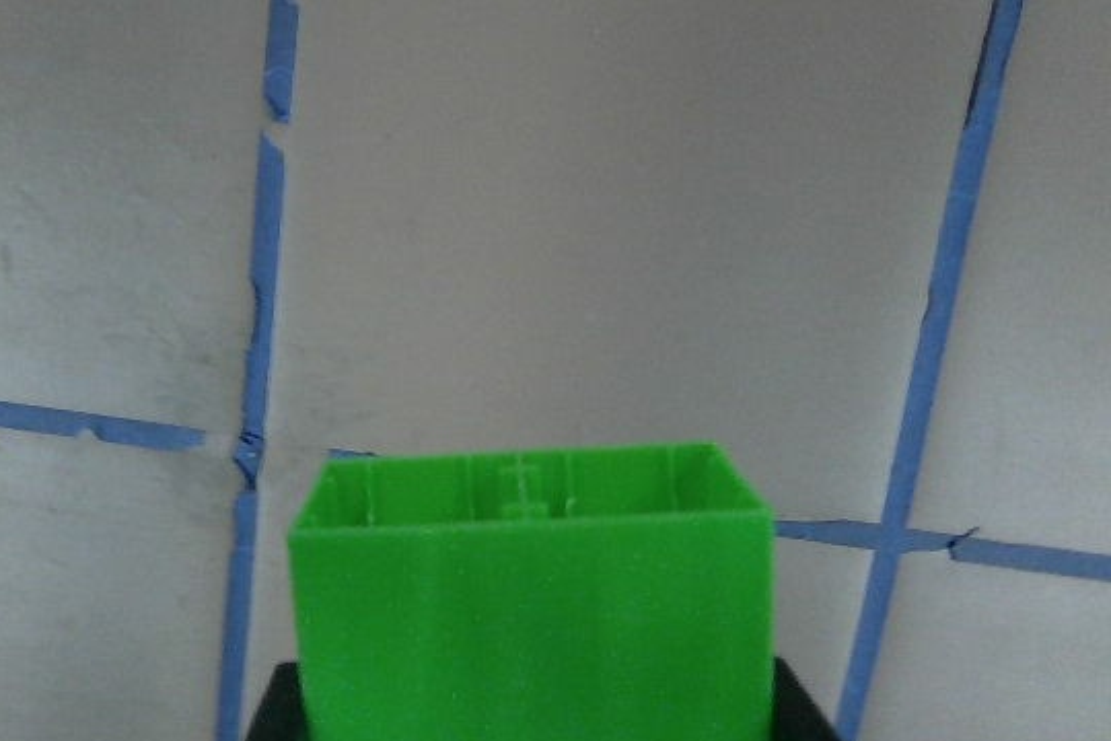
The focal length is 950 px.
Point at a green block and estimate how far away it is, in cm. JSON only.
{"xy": [531, 616], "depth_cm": 12.4}
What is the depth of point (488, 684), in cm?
12.6
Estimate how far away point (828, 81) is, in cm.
31.8
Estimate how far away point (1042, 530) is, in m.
0.35
